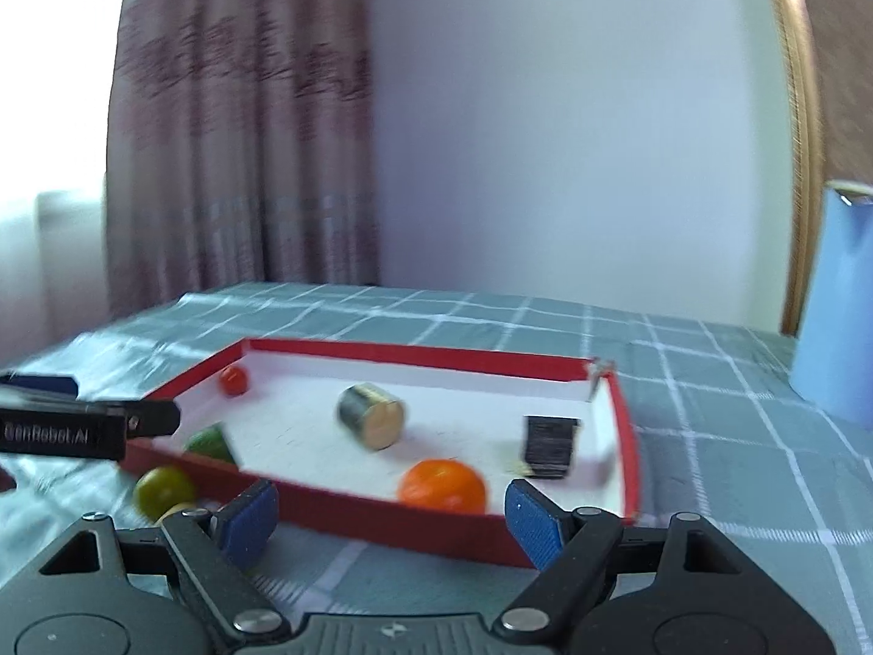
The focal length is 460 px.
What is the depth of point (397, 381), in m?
0.392
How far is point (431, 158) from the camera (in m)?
1.285
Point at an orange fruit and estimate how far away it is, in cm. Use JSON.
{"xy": [439, 484], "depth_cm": 21.2}
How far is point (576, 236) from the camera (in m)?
1.099
